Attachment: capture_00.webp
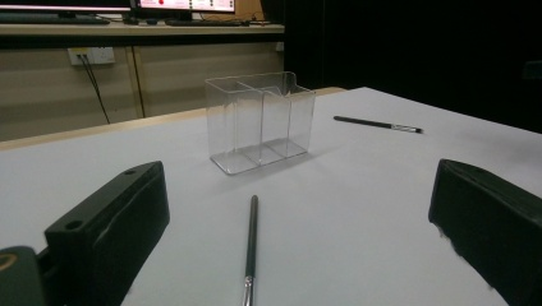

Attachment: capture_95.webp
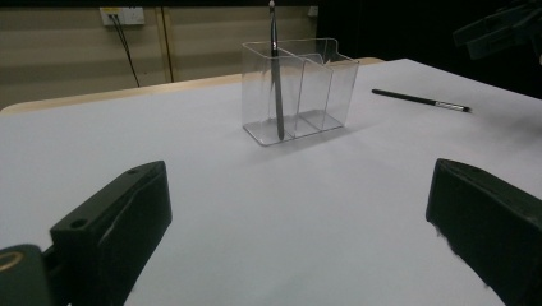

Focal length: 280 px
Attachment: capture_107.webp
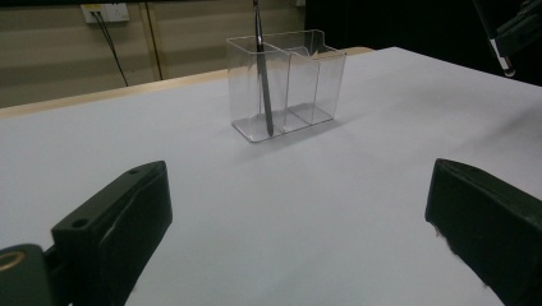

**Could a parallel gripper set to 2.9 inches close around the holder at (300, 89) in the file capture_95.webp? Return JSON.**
{"result": false}

